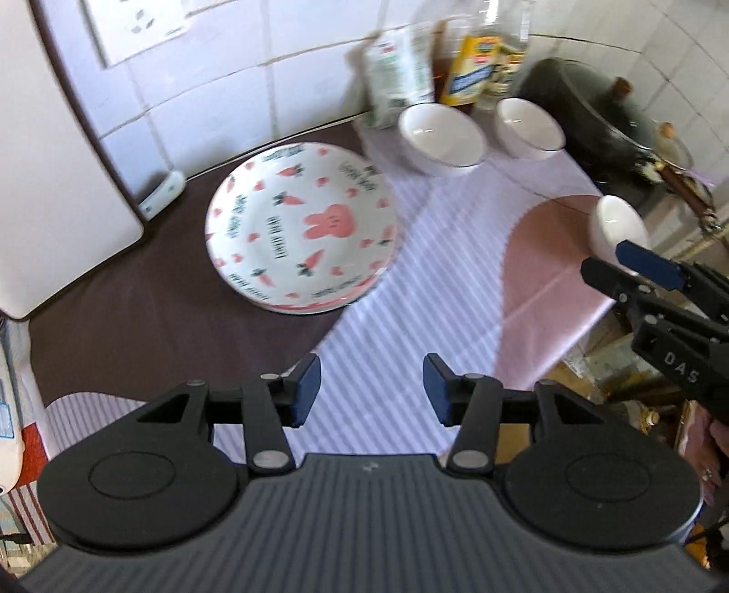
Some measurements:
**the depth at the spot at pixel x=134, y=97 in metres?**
The distance from the camera to the spot at pixel x=134, y=97 comes out to 0.259 meters.

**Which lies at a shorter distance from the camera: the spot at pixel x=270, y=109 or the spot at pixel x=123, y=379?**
When the spot at pixel x=270, y=109 and the spot at pixel x=123, y=379 are compared by distance to the camera, the closer is the spot at pixel x=123, y=379.

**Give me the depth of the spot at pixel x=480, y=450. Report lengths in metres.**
The distance from the camera to the spot at pixel x=480, y=450 is 0.063 meters.

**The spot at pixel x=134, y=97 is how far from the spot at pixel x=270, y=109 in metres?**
The direct distance between the spot at pixel x=270, y=109 and the spot at pixel x=134, y=97 works out to 0.191 meters.

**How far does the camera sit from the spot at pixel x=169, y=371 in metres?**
The picture puts the spot at pixel x=169, y=371 at a depth of 0.311 meters.

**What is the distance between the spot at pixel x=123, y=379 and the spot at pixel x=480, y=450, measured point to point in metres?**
Measured point to point, the spot at pixel x=123, y=379 and the spot at pixel x=480, y=450 are 0.388 meters apart.

